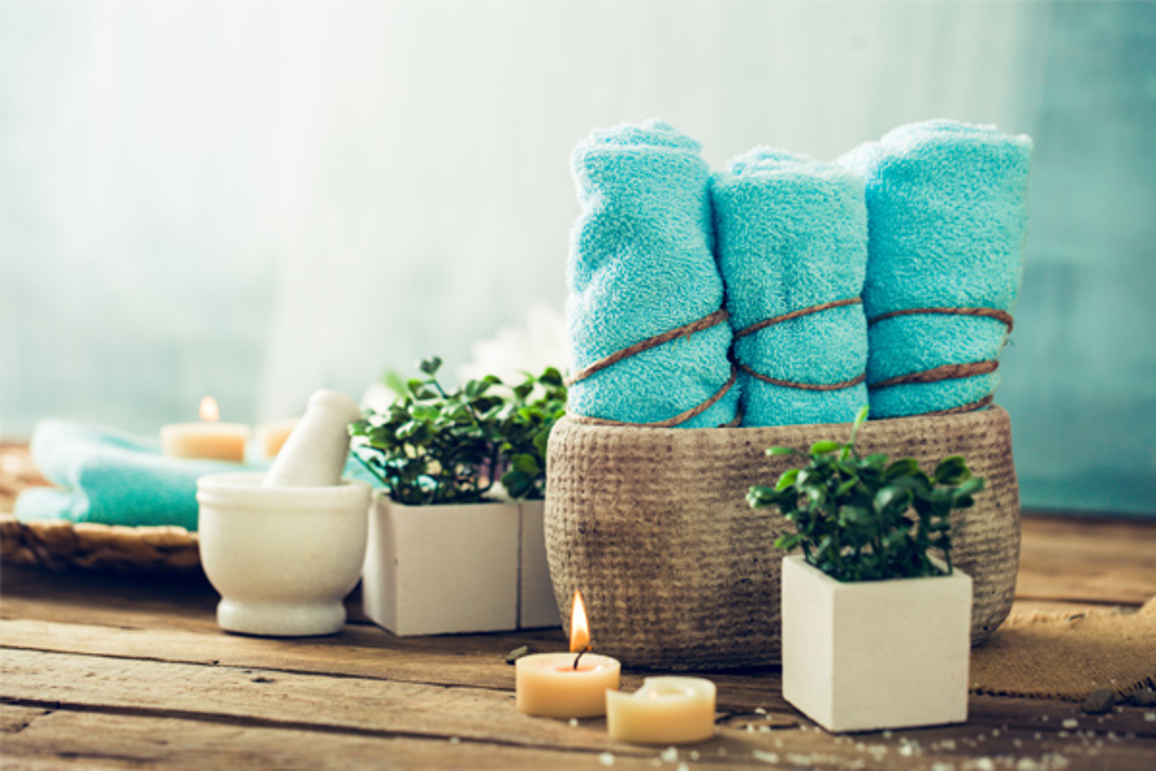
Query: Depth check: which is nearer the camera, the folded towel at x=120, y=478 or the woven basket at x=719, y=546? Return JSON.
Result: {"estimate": "woven basket"}
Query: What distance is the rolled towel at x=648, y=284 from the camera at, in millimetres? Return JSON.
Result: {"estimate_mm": 687}
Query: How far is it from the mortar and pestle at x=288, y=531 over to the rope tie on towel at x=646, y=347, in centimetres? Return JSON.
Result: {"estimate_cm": 18.3}
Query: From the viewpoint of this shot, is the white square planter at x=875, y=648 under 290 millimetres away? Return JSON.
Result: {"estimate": false}
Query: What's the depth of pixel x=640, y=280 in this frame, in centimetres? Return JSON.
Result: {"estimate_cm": 68.7}
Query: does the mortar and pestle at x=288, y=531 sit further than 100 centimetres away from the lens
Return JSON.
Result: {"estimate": false}
